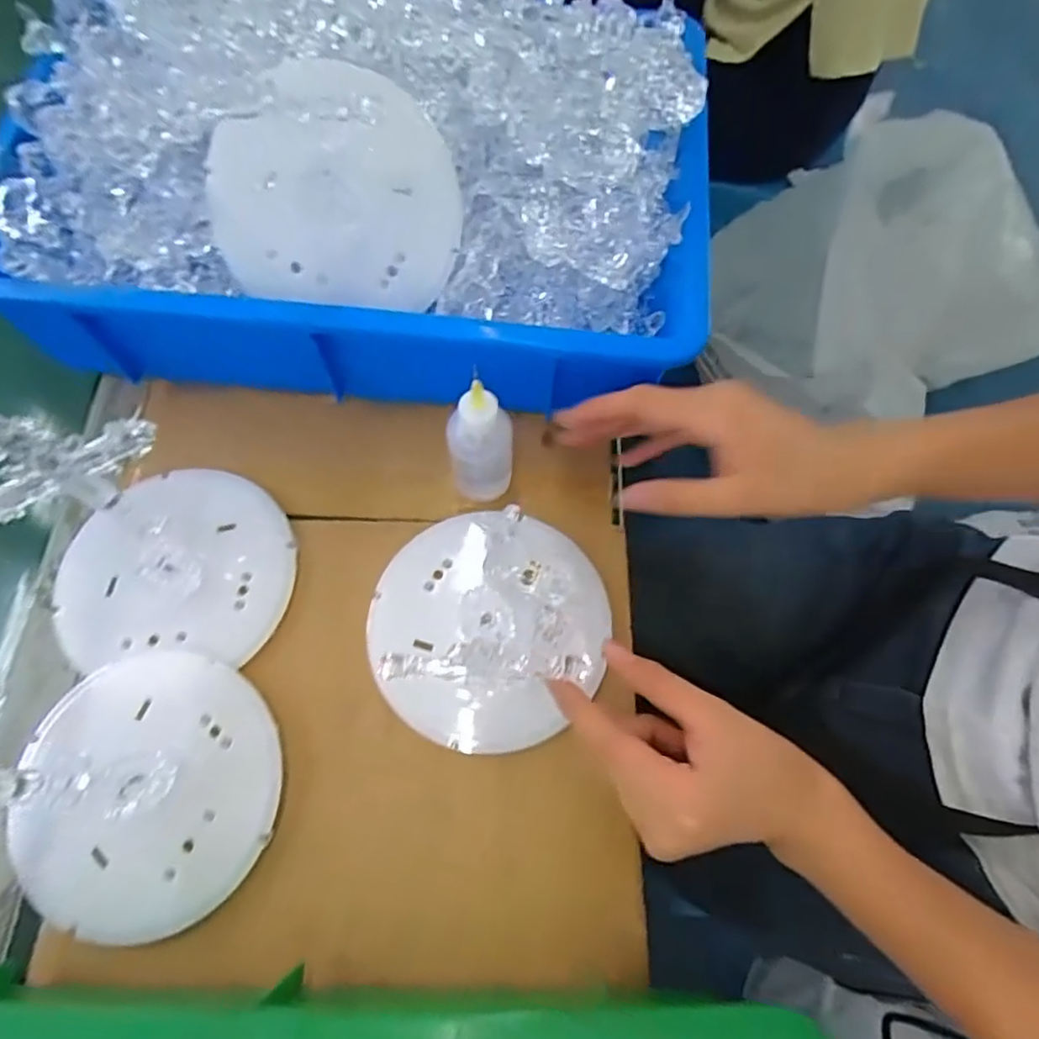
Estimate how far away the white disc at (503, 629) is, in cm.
34.8
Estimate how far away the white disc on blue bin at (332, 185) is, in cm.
33.3
